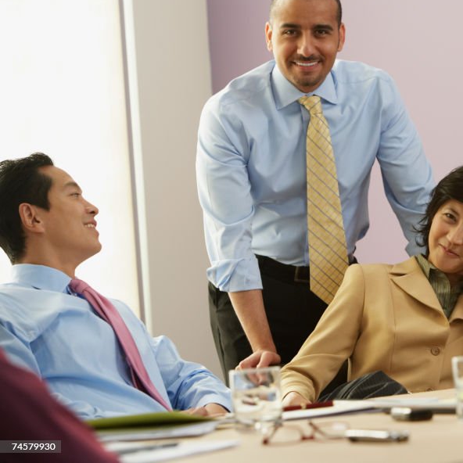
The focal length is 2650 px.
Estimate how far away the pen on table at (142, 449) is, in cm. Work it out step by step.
Opposite edges: (114, 452), (178, 442)
True size ≈ 9.6 cm
Apparent size = √((178 - 114)² + (452 - 442)²) = 65 px
Distance = focal length · true size / apparent size = 2650 · 9.6 / 65 = 391.4 cm
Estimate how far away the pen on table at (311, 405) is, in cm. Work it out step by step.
Opposite edges: (282, 409), (333, 403)
True size ≈ 9.0 cm
Apparent size = √((333 - 282)² + (409 - 403)²) = 51 px
Distance = focal length · true size / apparent size = 2650 · 9.0 / 51 = 467.6 cm
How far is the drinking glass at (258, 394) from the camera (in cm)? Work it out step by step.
Opposite edges: (258, 368), (258, 430)
True size ≈ 10.6 cm
Apparent size = 430 - 368 = 62 px
Distance = focal length · true size / apparent size = 2650 · 10.6 / 62 = 453.1 cm
